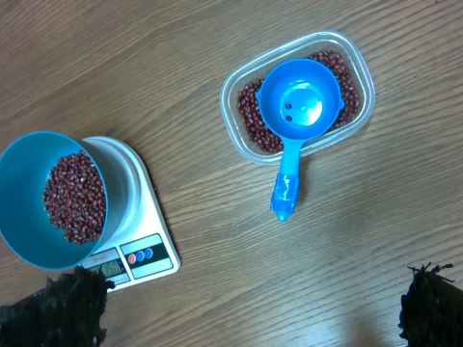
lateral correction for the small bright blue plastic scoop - right
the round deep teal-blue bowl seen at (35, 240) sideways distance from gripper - left: 295 mm
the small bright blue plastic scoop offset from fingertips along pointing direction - 304 mm
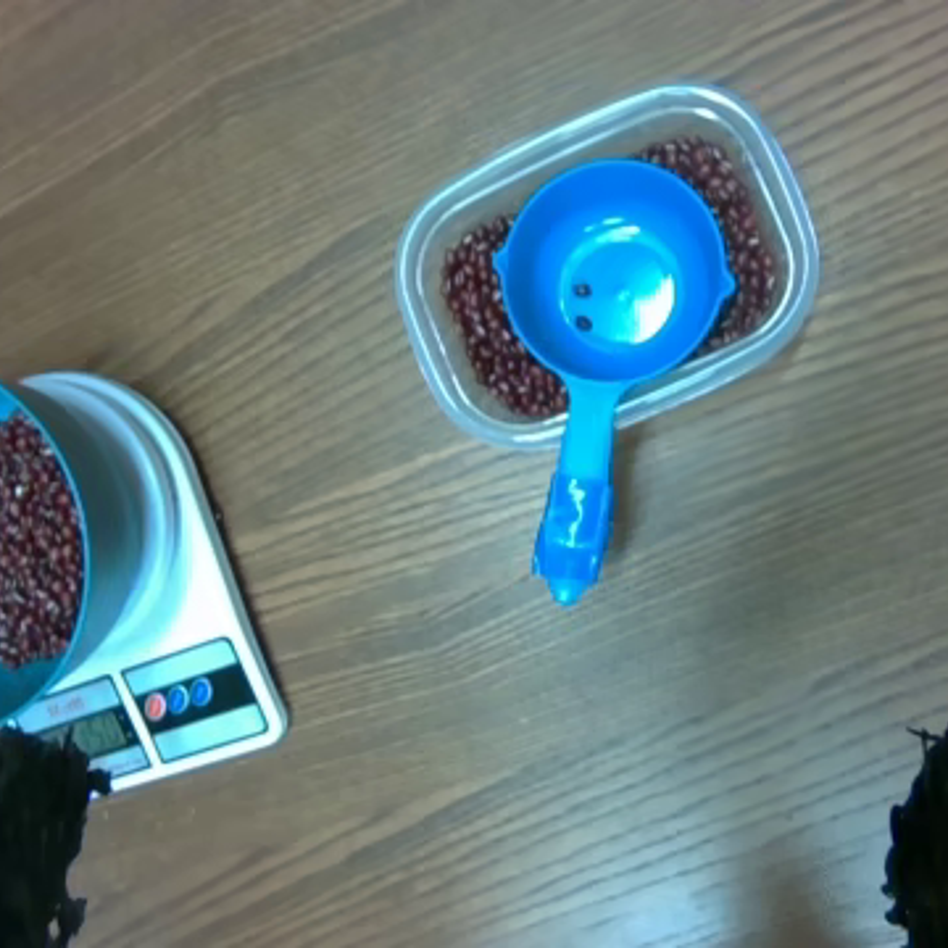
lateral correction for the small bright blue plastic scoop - right
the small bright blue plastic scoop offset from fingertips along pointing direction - 304 mm
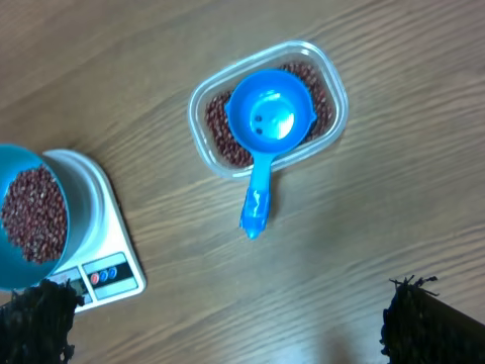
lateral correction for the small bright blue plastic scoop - right
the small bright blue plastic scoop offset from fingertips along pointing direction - 304 mm
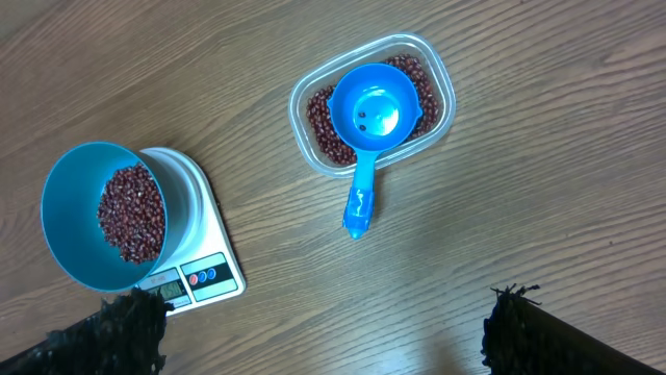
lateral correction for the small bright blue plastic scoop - right
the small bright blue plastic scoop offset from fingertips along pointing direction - 305 mm
